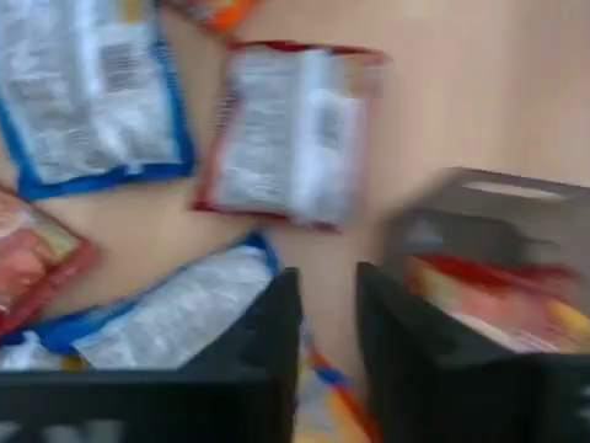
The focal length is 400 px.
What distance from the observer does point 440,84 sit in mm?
317

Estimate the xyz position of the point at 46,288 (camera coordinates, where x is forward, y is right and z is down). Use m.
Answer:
(0.241, -0.154, 0.041)

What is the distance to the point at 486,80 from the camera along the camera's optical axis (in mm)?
325

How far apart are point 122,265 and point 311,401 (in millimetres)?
149

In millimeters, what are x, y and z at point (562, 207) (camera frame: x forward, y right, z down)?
(276, 183, -10)

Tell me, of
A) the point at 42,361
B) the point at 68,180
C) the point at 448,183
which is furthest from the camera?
the point at 448,183

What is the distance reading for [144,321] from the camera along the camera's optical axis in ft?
0.701

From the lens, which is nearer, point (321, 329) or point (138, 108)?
point (138, 108)

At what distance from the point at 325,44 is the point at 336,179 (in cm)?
11.5

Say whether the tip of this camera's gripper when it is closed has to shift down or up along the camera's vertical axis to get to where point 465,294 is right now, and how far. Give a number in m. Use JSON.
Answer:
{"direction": "down", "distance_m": 0.023}

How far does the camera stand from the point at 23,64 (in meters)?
0.226

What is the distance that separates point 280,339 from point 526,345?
19.2 centimetres

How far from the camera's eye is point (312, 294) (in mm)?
281

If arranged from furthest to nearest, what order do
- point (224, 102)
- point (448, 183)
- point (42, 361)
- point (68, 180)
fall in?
1. point (448, 183)
2. point (224, 102)
3. point (68, 180)
4. point (42, 361)

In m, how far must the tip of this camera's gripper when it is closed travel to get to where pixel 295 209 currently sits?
0.145

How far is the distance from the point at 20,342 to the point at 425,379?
25.5 centimetres

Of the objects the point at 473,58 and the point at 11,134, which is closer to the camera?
the point at 11,134

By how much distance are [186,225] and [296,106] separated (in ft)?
0.357

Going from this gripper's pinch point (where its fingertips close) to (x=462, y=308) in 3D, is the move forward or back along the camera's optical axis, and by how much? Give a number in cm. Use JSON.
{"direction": "forward", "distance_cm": 11.2}

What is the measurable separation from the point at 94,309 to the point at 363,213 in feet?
0.632

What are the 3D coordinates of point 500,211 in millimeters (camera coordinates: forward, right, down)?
(303, 155, -8)

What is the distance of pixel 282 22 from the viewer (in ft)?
0.983

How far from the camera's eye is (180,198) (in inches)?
10.73

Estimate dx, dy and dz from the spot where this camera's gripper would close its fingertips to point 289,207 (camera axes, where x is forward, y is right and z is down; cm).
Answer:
(14.3, -1.1, -2.7)

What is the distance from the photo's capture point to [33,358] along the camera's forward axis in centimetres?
22.2

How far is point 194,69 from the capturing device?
11.18 inches

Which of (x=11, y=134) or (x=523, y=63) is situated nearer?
(x=11, y=134)
